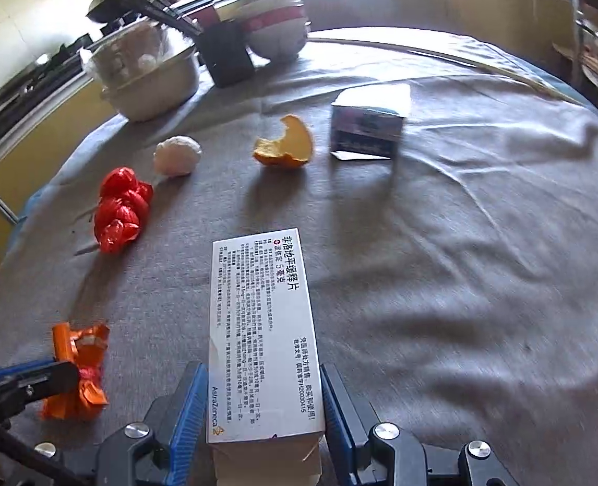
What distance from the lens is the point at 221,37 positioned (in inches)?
16.23

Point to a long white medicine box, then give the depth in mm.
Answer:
(260, 335), 123 mm

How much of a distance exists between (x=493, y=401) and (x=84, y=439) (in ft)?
0.767

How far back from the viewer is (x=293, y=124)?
256 millimetres

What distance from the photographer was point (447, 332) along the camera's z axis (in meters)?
0.146

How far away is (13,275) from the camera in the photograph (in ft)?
0.939

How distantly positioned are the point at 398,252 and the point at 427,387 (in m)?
0.080

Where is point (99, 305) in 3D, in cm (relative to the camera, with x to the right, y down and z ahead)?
(-15.5, 4.5, 21.3)

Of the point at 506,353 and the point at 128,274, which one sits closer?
the point at 506,353

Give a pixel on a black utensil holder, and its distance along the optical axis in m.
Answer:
(229,56), 0.434 m

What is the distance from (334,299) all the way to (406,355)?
0.166ft

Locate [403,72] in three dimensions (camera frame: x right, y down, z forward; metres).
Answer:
(0.138, -0.221, 0.358)

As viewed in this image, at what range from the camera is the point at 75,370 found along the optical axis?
146 mm

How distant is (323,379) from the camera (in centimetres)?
10.6

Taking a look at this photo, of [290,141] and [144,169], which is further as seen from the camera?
[144,169]

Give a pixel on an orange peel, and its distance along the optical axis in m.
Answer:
(286, 144), 0.253 m

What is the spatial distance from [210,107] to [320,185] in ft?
0.877

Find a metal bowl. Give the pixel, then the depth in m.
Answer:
(153, 74), 0.397 m

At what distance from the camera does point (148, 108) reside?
0.442 meters

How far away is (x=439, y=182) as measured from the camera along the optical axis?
215 millimetres

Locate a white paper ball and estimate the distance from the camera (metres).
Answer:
(178, 155), 0.279 metres

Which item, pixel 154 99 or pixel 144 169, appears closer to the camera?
pixel 144 169

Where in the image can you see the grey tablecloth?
[461, 257]
